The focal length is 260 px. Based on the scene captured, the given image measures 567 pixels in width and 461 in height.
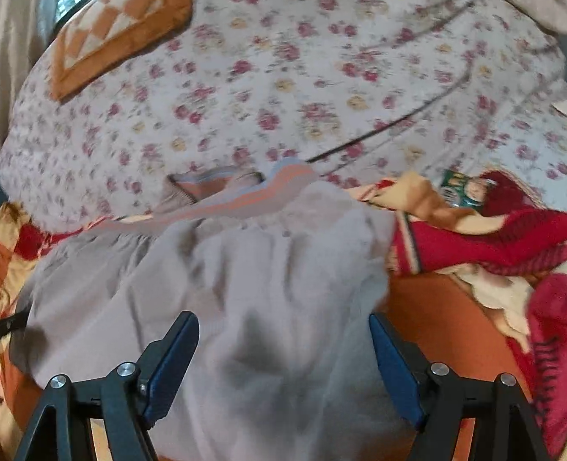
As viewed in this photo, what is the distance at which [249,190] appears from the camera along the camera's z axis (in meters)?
0.291

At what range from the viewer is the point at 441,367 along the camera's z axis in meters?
0.068

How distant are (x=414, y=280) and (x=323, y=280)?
0.290 ft

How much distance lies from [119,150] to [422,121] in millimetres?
476

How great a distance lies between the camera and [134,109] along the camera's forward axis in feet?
1.190

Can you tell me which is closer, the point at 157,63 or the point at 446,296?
the point at 446,296

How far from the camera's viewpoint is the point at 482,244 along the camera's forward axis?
0.646 ft

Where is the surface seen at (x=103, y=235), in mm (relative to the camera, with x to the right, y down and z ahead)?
(-216, 2, 260)

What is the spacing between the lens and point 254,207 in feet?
0.891

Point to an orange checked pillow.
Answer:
(119, 36)

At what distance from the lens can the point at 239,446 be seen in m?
0.102

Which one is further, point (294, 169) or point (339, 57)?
point (339, 57)

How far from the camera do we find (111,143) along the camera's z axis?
381mm

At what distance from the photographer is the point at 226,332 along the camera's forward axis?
15.3 centimetres

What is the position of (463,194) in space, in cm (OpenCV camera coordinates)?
(21.1, -4.5, 25.2)

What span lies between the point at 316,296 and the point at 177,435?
0.126 m

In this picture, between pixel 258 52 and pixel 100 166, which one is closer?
pixel 258 52

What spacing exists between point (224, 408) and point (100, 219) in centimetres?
45.3
